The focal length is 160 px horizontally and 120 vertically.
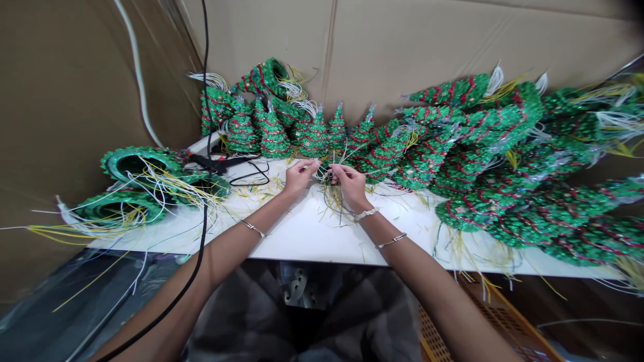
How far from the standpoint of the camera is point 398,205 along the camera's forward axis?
1.367ft

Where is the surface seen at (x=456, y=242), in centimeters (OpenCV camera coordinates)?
(28.6, 17.5, 34.7)

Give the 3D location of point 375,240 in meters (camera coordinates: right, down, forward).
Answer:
(0.102, 0.151, 0.308)

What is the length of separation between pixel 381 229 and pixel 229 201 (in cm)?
33.8

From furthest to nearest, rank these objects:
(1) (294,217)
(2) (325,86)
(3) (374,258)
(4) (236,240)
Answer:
(2) (325,86), (1) (294,217), (3) (374,258), (4) (236,240)

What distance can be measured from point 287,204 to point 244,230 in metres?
0.096

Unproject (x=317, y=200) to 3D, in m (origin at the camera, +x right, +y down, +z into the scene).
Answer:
(-0.011, 0.066, 0.403)

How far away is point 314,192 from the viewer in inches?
16.81

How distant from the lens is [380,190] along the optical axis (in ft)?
1.494

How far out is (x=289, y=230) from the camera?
330mm

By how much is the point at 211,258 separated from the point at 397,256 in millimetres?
289

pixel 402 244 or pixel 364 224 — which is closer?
pixel 402 244

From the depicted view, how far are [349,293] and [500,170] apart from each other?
640 mm

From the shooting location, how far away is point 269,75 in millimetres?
386

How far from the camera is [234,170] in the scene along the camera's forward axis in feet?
1.497

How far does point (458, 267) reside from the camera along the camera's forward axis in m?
0.307

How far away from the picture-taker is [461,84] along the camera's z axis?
430 millimetres

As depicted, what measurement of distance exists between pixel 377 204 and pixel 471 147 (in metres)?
0.354

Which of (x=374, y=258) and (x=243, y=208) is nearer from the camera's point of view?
(x=374, y=258)

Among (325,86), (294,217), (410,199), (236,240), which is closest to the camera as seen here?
(236,240)

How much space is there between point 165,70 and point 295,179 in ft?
1.408

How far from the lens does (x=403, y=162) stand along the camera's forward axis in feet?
1.795

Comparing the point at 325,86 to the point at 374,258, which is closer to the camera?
the point at 374,258
